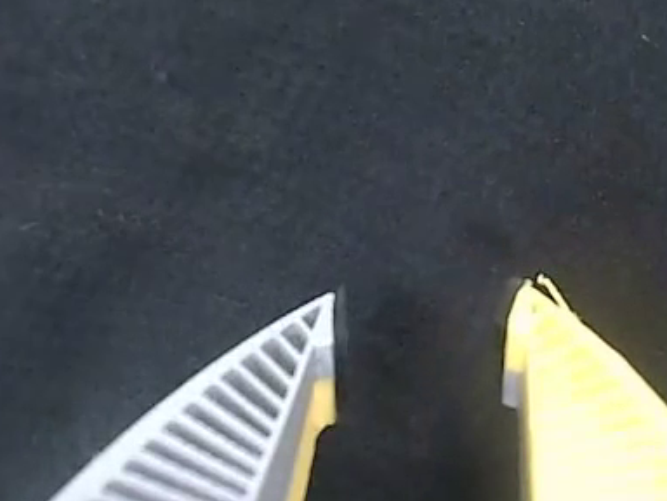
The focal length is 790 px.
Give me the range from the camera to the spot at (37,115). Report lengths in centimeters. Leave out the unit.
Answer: 14.6
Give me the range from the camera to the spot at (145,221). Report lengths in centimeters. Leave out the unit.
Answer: 14.8
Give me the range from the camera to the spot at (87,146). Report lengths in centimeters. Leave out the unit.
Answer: 14.7
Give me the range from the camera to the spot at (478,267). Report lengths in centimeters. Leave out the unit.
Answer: 15.8
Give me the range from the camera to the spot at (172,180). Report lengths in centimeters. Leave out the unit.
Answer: 14.9
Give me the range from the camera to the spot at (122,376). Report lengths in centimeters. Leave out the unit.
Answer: 14.5
